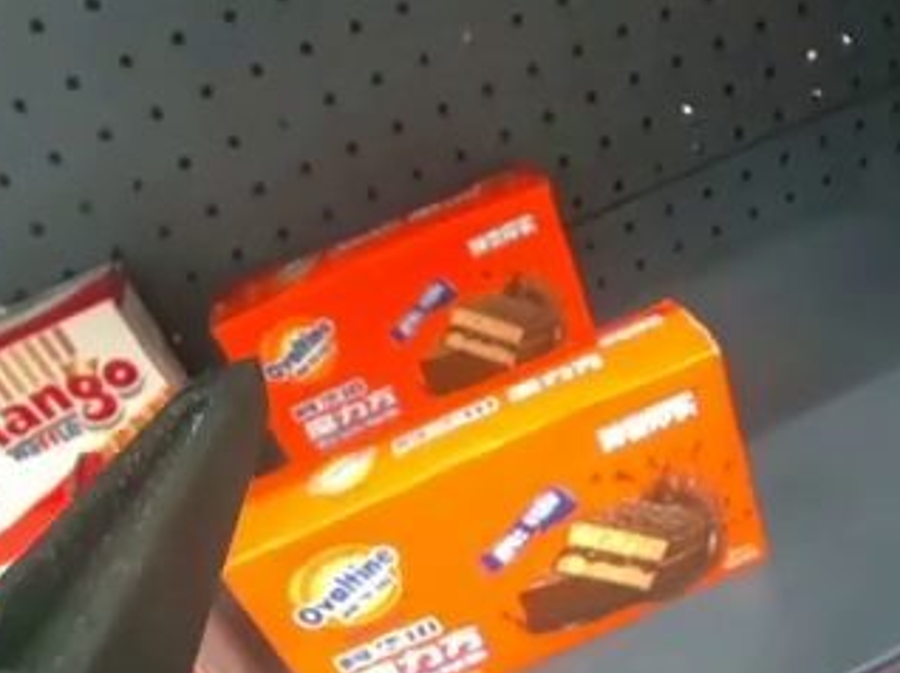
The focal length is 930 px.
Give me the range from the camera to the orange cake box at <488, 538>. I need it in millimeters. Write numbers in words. Three hundred eleven millimetres.
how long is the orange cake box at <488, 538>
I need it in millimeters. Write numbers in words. One hundred seventy-three millimetres.
